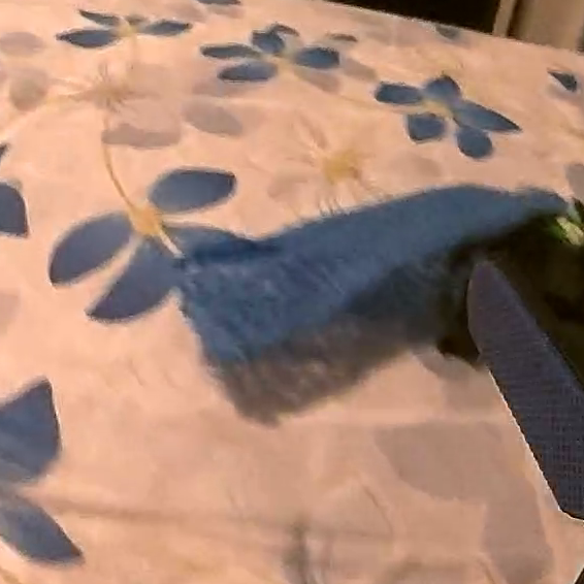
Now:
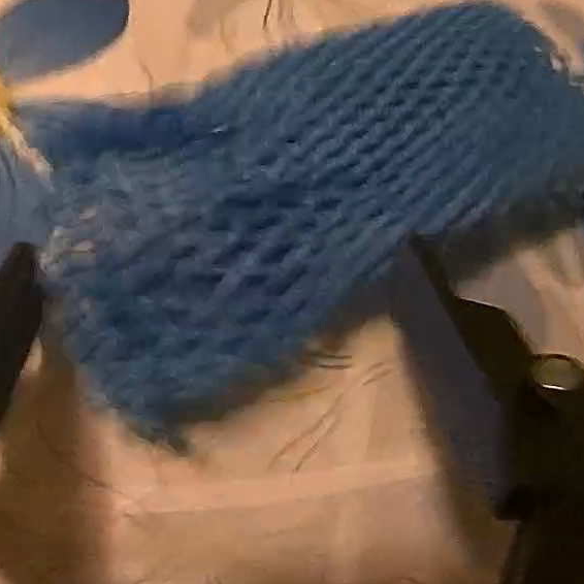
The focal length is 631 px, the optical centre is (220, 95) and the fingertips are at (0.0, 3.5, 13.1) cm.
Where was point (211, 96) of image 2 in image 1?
[275, 227]
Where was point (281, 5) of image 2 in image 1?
[329, 187]
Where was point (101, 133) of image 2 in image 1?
[215, 244]
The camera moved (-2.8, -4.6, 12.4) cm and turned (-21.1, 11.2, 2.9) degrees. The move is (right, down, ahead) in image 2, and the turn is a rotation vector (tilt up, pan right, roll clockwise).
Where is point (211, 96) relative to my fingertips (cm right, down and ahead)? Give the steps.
Match in image 1: (275, 227)
Lens distortion: small
Corrected for the turn = (275, 227) rotated by (21.1, -11.2, -2.9) degrees = (151, -9)
Parallax in y = -9 − 96 = -105 px
Pixels from centre = -9 − 95 = -104 px
Depth = (focal length × move down − pixels from centre × move ahead) / parallax = (631 × (-4.6) − (-104) × 12.4) / (-105) = (-2902.6 − (-1289.6)) / (-105) = -1613 / (-105) = 15.4 cm
Right of the camera = (x − centre x) × depth / focal length = (211 − 220) × 15.4 / 631 = -0.2 cm
Down from the camera = (y − centre y) × depth / focal length = (96 − 95) × 15.4 / 631 = 0.0 cm
Offset = (right, down, depth) − fingertips = (-0.2, 0.0, 15.4) − (0.0, 3.5, 13.1) = (-0.2, -3.5, 2.3) cm
Between the fingers? no
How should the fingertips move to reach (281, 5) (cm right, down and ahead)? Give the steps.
Match in image 1: (329, 187)
Lens distortion: small
Corrected for the turn = (329, 187) rotated by (21.1, -11.2, -2.9) degrees = (202, -51)
Parallax in x = 202 − 281 = -79 px
Pixels from centre = 202 − 220 = -18 px
Depth = (focal length × move right − pixels from centre × move ahead) / parallax = (631 × (-2.8) − (-18) × 12.4) / (-79) = (-1766.8 − (-223.2)) / (-79) = -1543.6 / (-79) = 19.5 cm
Right of the camera = (x − centre x) × depth / focal length = (281 − 220) × 19.5 / 631 = 1.9 cm
Down from the camera = (y − centre y) × depth / focal length = (5 − 95) × 19.5 / 631 = -2.8 cm
Offset = (right, down, depth) − fingertips = (1.9, -2.8, 19.5) − (0.0, 3.5, 13.1) = (1.9, -6.3, 6.4) cm
Between the fingers? no
